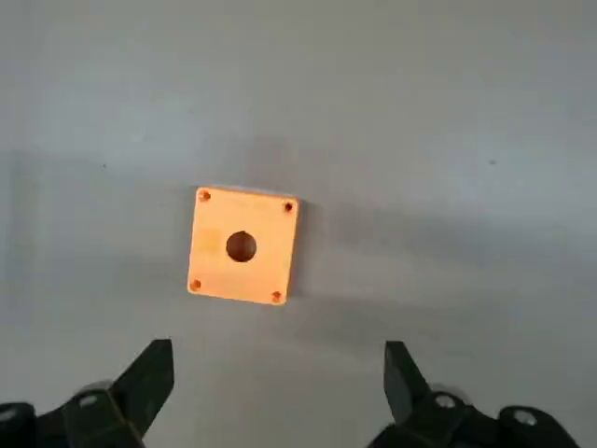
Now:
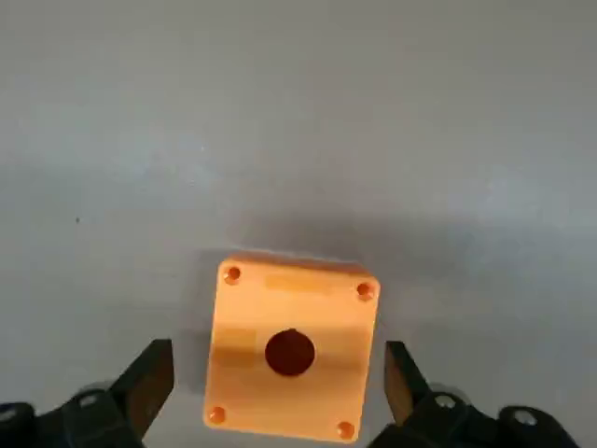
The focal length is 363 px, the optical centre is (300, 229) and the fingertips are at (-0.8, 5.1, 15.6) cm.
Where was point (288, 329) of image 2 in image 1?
[240, 231]
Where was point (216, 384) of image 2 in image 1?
[195, 265]
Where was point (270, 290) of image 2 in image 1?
[229, 206]
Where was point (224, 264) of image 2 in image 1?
[199, 189]
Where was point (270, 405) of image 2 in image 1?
[229, 279]
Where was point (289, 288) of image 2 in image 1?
[241, 205]
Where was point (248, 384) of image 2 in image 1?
[215, 265]
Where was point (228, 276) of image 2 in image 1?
[202, 197]
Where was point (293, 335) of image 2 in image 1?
[244, 236]
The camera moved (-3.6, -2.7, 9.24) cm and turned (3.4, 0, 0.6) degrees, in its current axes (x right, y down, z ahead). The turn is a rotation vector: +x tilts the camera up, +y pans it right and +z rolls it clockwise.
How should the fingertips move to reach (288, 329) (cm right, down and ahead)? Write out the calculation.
In image 1: (240, 231)
Lens distortion: small
With the camera's turn undone = (240, 231) rotated by (-3.4, 0, -0.6) degrees = (240, 253)
Disparity in y = 253 - 329 = -76 px
Pixels from centre = 253 - 229 = 24 px
Depth = (focal length × move down - pixels from centre × move ahead) / disparity = (363 × (-2.7) - 24 × 9.24) / (-76) = (-980.1 - 221.76) / (-76) = -1201.86 / (-76) = 15.8 cm
Right of the camera = (x - centre x) × depth / focal length = (288 - 300) × 15.8 / 363 = -0.5 cm
Down from the camera = (y - centre y) × depth / focal length = (329 - 229) × 15.8 / 363 = 4.4 cm
Offset = (right, down, depth) - fingertips = (-0.5, 4.4, 15.8) - (-0.8, 5.1, 15.6) = (0.3, -0.7, 0.2) cm
Between the fingers? yes
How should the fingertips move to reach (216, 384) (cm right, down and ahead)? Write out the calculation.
In image 1: (195, 265)
Lens distortion: small
With the camera's turn undone = (195, 265) rotated by (-3.4, 0, -0.6) degrees = (195, 288)
Disparity in y = 288 - 384 = -96 px
Pixels from centre = 288 - 229 = 59 px
Depth = (focal length × move down - pixels from centre × move ahead) / disparity = (363 × (-2.7) - 59 × 9.24) / (-96) = (-980.1 - 545.16) / (-96) = -1525.26 / (-96) = 15.9 cm
Right of the camera = (x - centre x) × depth / focal length = (216 - 300) × 15.9 / 363 = -3.7 cm
Down from the camera = (y - centre y) × depth / focal length = (384 - 229) × 15.9 / 363 = 6.8 cm
Offset = (right, down, depth) - fingertips = (-3.7, 6.8, 15.9) - (-0.8, 5.1, 15.6) = (-2.9, 1.7, 0.3) cm
Between the fingers? maybe
